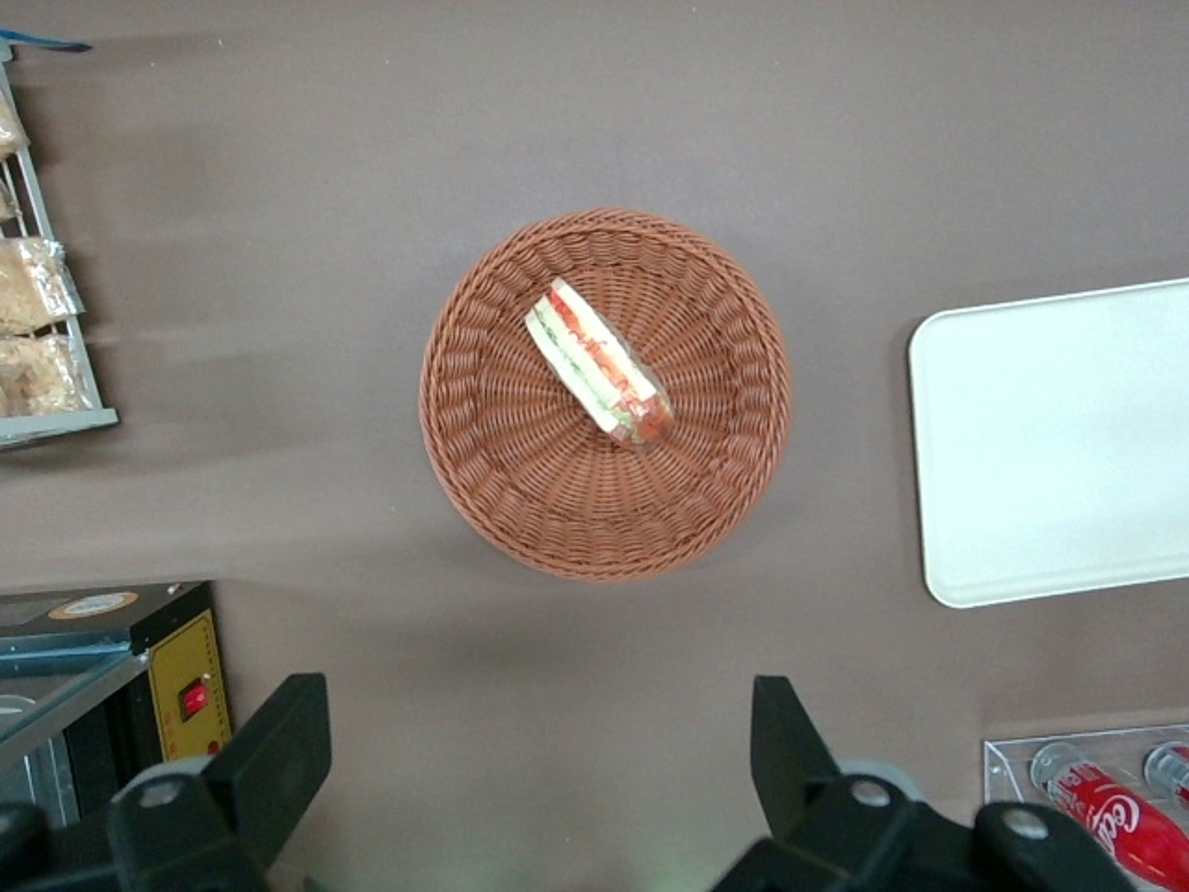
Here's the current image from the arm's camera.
how wide would u say the basket at pixel [502, 465] is
292 millimeters

how wide is the sandwich at pixel [597, 361], more than 110 millimeters? (Y/N)
N

How far do you reckon the tray at pixel [1059, 446] is from the sandwich at pixel [597, 361]?
429 millimeters

Find the distance between the sandwich at pixel [597, 361] and the camera.
521 millimeters

